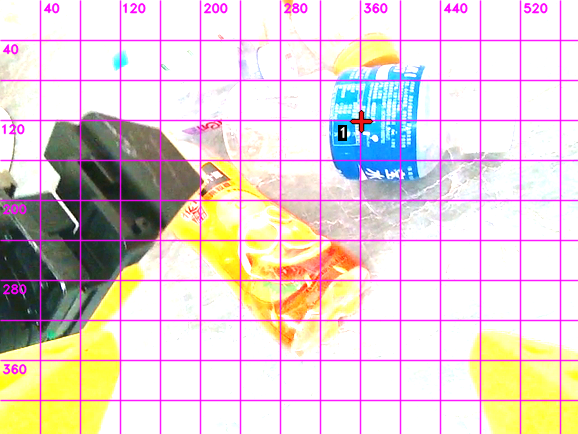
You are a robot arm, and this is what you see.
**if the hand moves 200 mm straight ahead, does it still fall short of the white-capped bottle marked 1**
No.

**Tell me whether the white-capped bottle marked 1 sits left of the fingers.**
No.

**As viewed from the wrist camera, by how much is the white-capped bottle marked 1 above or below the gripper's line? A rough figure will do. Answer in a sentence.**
From the hand camera's perspective, the white-capped bottle marked 1 is offset from the gripper centerline by 36 mm up.

